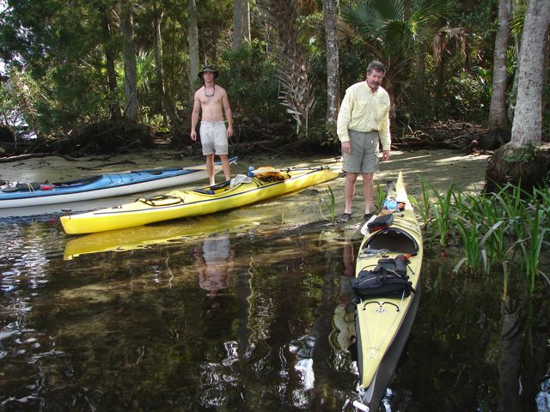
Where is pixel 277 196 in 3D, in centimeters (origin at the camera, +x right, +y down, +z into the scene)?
(4, -16, 834)

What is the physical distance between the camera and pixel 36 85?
59.6 feet

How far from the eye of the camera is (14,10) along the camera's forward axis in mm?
12062

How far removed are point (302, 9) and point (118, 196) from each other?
738 centimetres

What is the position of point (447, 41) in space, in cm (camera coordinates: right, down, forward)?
(557, -532, 1655)

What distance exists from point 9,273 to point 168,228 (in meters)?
2.12

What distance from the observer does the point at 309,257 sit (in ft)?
18.1

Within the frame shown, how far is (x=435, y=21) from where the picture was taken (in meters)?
12.0

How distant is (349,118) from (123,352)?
3631mm

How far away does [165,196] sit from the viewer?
7.25 meters

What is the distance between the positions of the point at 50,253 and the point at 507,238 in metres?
5.18

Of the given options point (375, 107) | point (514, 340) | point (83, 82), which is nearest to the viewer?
point (514, 340)

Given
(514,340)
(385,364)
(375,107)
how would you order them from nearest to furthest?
(385,364)
(514,340)
(375,107)

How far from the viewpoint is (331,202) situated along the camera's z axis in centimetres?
717

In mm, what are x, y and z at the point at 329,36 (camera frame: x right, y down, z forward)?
(1098, -3414, 10297)

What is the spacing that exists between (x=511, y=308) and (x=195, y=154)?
9.49 metres

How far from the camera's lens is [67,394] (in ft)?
10.2

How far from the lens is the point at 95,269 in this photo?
543 centimetres

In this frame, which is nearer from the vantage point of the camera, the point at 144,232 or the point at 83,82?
the point at 144,232

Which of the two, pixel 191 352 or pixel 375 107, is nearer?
pixel 191 352

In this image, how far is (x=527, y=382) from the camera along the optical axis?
3109 millimetres

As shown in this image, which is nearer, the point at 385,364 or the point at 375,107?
the point at 385,364

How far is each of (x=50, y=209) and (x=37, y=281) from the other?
3.21 metres
